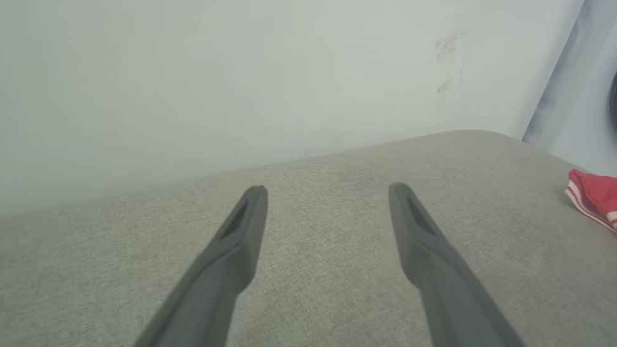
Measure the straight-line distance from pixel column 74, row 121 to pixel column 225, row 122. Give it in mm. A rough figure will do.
182 millimetres
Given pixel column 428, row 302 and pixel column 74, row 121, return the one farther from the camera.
Pixel column 74, row 121
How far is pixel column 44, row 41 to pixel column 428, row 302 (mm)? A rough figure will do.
456 millimetres
